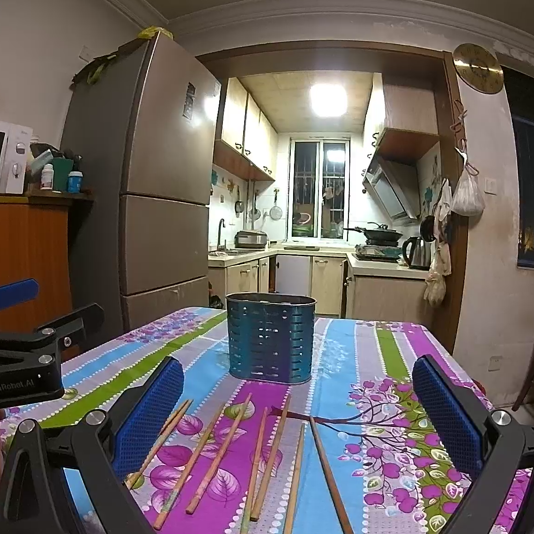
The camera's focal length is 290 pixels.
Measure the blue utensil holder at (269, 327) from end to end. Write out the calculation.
Actual size: about 15.4 cm
Endpoints: (265, 380), (271, 293)
Size in the image = sqrt((271 - 265)^2 + (380 - 293)^2) = 87 px
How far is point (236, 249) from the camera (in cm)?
301.7
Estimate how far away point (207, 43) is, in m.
1.323
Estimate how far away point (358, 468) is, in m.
0.251
